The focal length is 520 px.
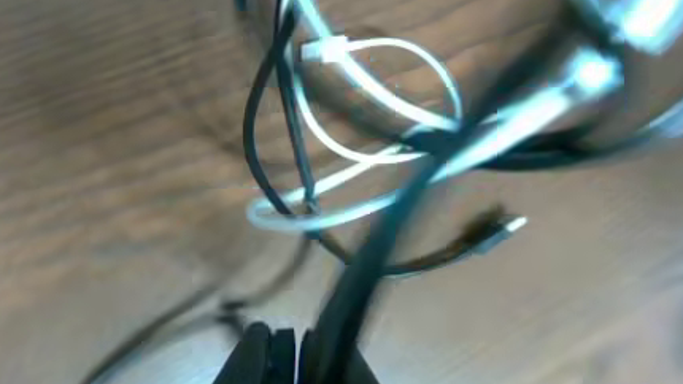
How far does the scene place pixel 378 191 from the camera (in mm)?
297

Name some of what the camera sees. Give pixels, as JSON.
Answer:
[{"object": "white cable", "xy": [326, 51]}]

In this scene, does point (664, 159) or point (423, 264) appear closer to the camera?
point (423, 264)

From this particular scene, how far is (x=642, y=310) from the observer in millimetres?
340

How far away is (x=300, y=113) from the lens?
288 millimetres

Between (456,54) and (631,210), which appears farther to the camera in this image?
(631,210)

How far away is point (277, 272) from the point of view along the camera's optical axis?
274mm

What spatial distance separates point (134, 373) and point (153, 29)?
17.9 centimetres

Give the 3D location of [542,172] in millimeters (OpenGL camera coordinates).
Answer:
(124, 13, -331)

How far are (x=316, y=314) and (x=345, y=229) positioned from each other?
0.049m

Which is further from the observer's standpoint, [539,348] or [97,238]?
[539,348]

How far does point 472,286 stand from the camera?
1.008 feet

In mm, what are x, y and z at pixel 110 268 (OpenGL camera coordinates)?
(-115, -38, -249)

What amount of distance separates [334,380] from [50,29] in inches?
10.22

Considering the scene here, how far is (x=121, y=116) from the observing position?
25.9 cm

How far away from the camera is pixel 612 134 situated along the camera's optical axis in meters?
0.351

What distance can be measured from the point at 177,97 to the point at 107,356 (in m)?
0.135

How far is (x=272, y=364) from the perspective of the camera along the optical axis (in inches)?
3.13
